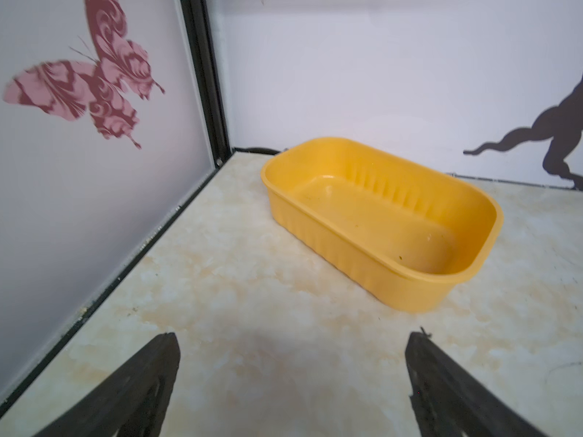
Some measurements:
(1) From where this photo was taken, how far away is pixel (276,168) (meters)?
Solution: Approximately 0.324m.
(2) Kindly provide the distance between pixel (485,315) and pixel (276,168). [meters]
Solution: approx 0.262m
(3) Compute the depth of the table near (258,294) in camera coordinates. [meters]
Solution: Its depth is about 0.240m.
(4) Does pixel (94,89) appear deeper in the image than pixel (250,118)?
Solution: no
